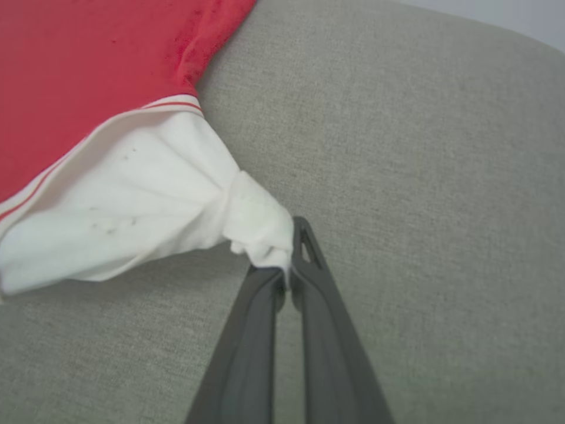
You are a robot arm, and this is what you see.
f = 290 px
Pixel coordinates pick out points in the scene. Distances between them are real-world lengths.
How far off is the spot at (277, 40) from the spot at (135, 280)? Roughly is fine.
0.22 metres
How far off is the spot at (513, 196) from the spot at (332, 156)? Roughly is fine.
0.13 metres
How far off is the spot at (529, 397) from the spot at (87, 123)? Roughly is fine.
0.30 metres
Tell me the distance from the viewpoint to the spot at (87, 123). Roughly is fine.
0.18 metres
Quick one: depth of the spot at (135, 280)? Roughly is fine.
0.16 metres
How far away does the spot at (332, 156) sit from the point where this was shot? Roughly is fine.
0.19 metres
